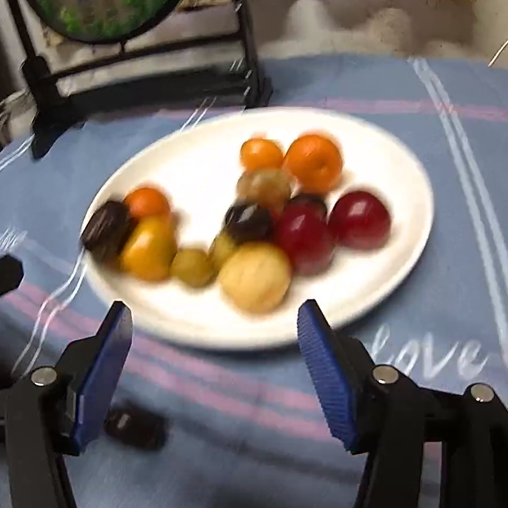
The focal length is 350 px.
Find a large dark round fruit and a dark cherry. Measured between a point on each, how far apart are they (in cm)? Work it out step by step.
Large dark round fruit: at (358, 221), depth ≈ 19.6 cm
Dark cherry: at (248, 221), depth ≈ 19.0 cm
Difference in the image plane ≈ 6.7 cm
Depth difference = 19.6 - 19.0 = 0.6 cm
Straight-line distance = √(difference in the image plane² + depth difference²) = √(6.7² + 0.6²) = 6.7 cm
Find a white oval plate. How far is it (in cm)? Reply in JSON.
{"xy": [194, 165], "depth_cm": 32.8}
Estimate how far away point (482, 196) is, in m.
0.212
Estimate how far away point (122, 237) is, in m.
0.218
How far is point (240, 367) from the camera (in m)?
0.176
